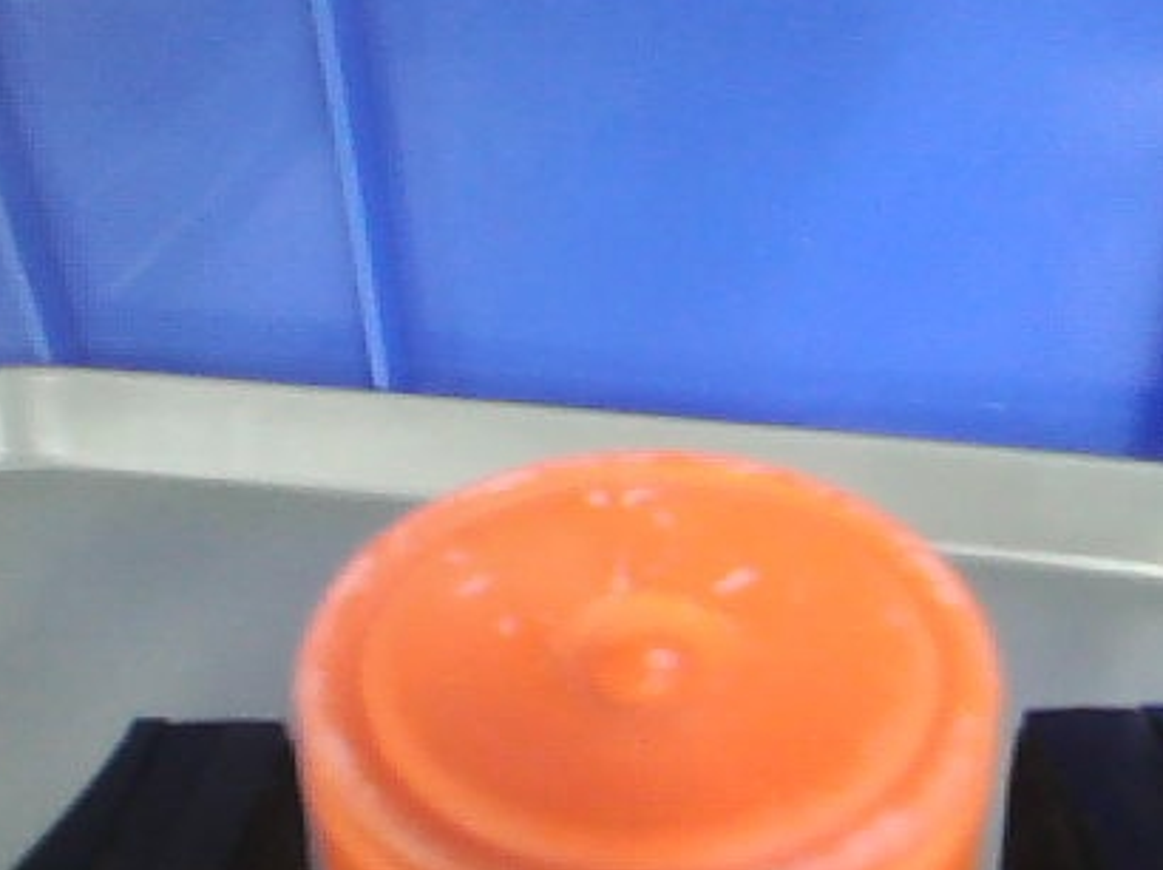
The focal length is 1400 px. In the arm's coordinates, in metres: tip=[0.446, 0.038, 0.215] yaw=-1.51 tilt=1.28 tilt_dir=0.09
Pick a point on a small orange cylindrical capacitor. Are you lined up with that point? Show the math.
Small orange cylindrical capacitor: at (650, 755)
Spot straight below the gripper: (636, 770)
Error right in the picture ≈ 0.003 m
Error up in the picture ≈ -0.020 m
Picture right, in the arm's axes = (cos(yaw), sin(yaw)) = (cos(-1.51), sin(-1.51)) = (0.061, -0.998)
Picture up, in the arm's axes = (-sin(yaw), cos(yaw)) = (0.998, 0.061)
Move = error right × picture right + error up × picture up = 0.003 × (0.061, -0.998) + (-0.020) × (0.998, 0.061) = (-0.020, -0.004) m
New position = tip + move = (0.446, 0.038) + (-0.020, -0.004) = (0.426, 0.034) m
Distance to move = √((-0.020)² + (-0.004)²) = 0.02040 m
Lined up (within 0.02 m)? 0.02040 ≥ 0.02, so no
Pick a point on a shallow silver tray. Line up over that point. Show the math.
Shallow silver tray: at (72, 525)
Spot straight below the gripper: (636, 770)
Error right in the picture ≈ -0.104 m
Error up in the picture ≈ 0.109 m
Picture right, in the arm's axes = (cos(yaw), sin(yaw)) = (cos(-1.51), sin(-1.51)) = (0.061, -0.998)
Picture up, in the arm's axes = (-sin(yaw), cos(yaw)) = (0.998, 0.061)
Move = error right × picture right + error up × picture up = -0.104 × (0.061, -0.998) + 0.109 × (0.998, 0.061) = (0.102, 0.110) m
New position = tip + move = (0.446, 0.038) + (0.102, 0.110) = (0.548, 0.148) m
Distance to move = √(0.102² + 0.110²) = 0.150 m
Lined up to begin with (within 0.02 m)? 0.150 ≥ 0.02, so no
